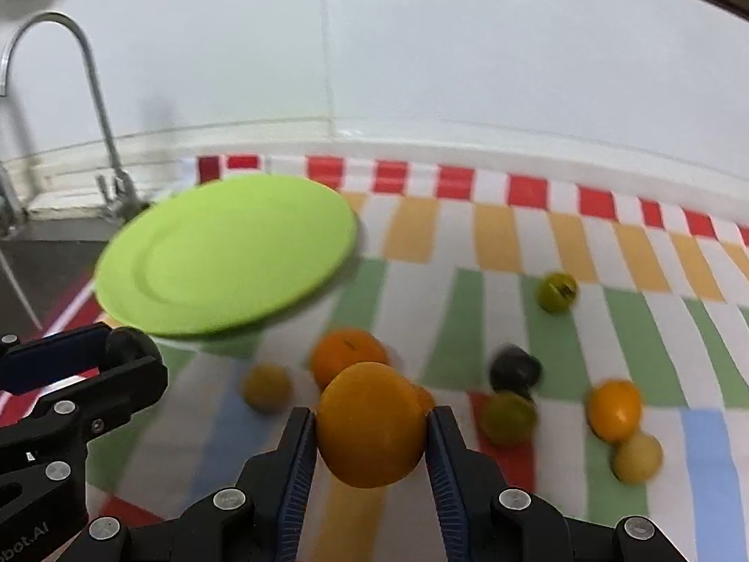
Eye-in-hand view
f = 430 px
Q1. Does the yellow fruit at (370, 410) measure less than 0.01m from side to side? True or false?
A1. False

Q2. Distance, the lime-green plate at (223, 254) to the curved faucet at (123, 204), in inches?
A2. 6.8in

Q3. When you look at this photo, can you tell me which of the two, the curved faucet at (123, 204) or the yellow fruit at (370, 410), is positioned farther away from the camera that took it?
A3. The curved faucet

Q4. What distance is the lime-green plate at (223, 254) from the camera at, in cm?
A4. 33.2cm

